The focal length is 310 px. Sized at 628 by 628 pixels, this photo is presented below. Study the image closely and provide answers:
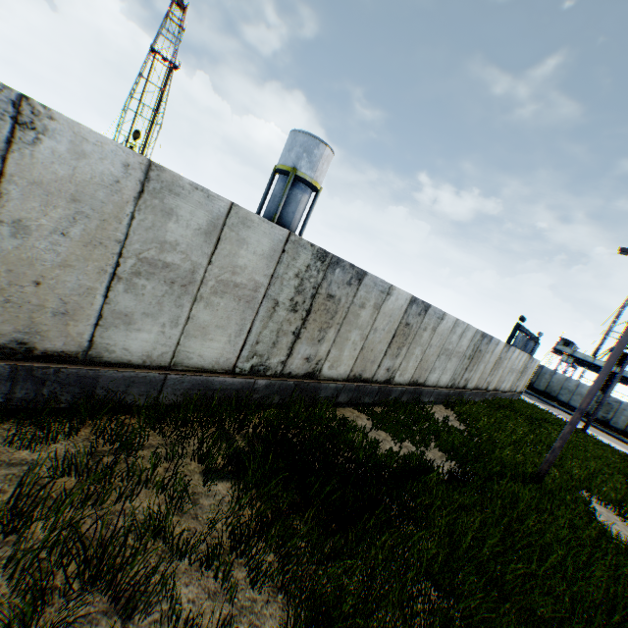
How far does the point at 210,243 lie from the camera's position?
16.0ft

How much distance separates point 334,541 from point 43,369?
4.38 meters

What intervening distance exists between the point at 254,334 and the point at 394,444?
16.0 feet

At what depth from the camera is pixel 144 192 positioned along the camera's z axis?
13.4 ft

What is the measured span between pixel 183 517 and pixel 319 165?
86.6 feet

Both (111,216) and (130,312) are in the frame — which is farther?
(130,312)

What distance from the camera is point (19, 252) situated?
3566mm

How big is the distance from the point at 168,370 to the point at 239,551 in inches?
115

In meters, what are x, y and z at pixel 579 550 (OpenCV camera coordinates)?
(4.97, 4.44, 5.88)

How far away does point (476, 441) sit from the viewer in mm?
11008

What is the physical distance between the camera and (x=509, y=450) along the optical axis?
11156 mm

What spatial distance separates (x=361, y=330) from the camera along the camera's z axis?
8273 mm

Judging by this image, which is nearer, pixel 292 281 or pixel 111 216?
pixel 111 216

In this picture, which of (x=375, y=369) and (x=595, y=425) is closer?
(x=375, y=369)

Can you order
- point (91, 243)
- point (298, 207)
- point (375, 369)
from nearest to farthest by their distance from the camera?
1. point (91, 243)
2. point (375, 369)
3. point (298, 207)

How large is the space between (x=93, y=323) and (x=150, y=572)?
121 inches

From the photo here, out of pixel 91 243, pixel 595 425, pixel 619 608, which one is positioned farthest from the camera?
pixel 595 425

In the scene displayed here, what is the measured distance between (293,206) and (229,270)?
74.2 ft

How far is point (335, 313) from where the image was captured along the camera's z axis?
7.36 m

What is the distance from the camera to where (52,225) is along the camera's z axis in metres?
3.65

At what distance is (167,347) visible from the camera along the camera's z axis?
5.11 m

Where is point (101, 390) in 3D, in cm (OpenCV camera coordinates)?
(-317, 113, 468)

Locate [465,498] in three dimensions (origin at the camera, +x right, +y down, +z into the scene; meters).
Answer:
(3.19, 3.89, 6.60)
